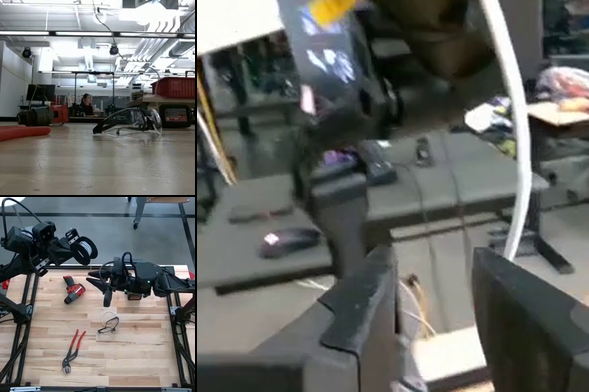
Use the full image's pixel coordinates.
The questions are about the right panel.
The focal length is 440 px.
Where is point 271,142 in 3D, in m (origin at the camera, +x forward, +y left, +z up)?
(3.482, 0.977, 0.428)

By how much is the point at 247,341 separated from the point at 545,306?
224.9 centimetres

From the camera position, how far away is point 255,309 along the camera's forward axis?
2.33 metres

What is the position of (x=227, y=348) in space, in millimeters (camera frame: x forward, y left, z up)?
(2054, 784, -721)

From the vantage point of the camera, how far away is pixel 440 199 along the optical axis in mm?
907

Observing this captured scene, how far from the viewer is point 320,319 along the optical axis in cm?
6.8

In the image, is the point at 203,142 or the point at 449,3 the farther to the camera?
the point at 203,142

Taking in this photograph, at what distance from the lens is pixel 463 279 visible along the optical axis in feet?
7.95

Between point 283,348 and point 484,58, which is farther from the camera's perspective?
point 484,58

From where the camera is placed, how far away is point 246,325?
220.2 centimetres

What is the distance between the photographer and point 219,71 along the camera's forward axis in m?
3.32

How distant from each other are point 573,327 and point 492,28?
184 mm

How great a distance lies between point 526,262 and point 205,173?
2.39 m

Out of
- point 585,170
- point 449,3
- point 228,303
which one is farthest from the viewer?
point 585,170

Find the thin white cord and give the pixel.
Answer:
(521, 147)

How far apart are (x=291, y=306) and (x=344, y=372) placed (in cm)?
239.2

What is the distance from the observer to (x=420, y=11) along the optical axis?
0.19 m

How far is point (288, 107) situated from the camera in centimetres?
345.1
